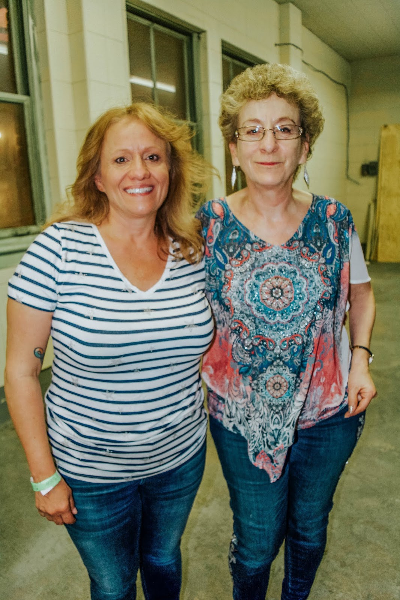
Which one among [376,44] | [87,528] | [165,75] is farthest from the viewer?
[376,44]

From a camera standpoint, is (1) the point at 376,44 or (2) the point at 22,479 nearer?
(2) the point at 22,479

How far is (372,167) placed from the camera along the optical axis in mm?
8500

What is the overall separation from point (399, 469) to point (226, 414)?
4.96 ft

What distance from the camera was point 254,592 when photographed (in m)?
1.27

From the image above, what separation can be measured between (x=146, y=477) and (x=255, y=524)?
0.32 m

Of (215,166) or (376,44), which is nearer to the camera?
(215,166)

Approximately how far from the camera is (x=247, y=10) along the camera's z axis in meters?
4.86

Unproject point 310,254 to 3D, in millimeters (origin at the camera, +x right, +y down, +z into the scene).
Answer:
(285, -116, 1177)

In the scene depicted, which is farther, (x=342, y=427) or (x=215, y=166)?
(x=215, y=166)

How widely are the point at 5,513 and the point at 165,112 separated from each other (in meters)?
1.83

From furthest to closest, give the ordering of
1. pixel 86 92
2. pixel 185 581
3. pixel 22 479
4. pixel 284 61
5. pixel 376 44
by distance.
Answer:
pixel 376 44, pixel 284 61, pixel 86 92, pixel 22 479, pixel 185 581

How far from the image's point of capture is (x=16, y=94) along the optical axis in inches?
110

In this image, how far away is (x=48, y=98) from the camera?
9.44 ft

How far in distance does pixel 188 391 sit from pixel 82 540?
42 cm

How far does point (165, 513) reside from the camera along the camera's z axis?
1173mm

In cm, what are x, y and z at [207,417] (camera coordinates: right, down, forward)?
(2, 34, 131)

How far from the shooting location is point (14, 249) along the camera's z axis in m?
2.82

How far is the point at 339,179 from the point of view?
828 centimetres

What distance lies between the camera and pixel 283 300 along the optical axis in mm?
1144

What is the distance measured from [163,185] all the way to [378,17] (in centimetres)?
687

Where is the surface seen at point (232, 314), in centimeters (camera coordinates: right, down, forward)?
(8, 4, 117)

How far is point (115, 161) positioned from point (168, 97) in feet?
10.8
